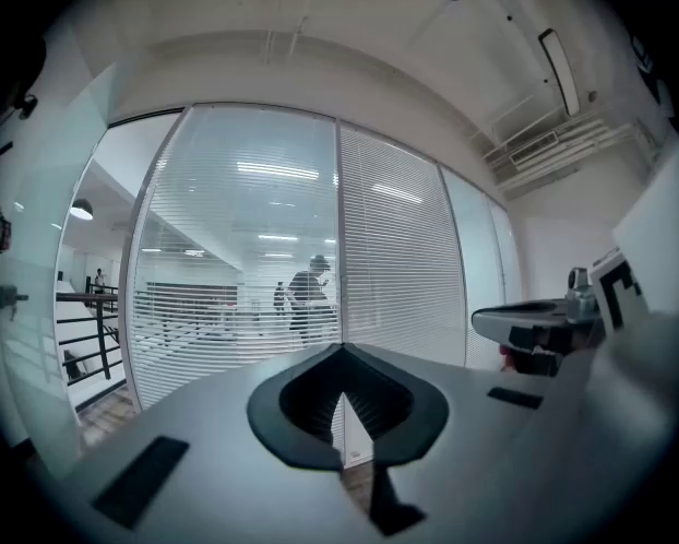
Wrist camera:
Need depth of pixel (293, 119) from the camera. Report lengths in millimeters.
783 mm
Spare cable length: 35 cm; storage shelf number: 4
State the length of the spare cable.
The spare cable is 35 cm long.
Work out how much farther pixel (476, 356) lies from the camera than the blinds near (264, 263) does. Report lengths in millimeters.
414 mm
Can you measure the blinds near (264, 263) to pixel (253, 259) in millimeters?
51 mm
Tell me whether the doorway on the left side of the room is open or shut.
It is open.
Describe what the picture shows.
A fisheye view over a grey and black gripper shows a white room with glass partitions and blinds, with a person in dark clothing visible on the other side.
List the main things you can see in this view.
There are glass panels with blinds, a person beyond them, a black railing, ceiling lights, and grey and black gripper parts.
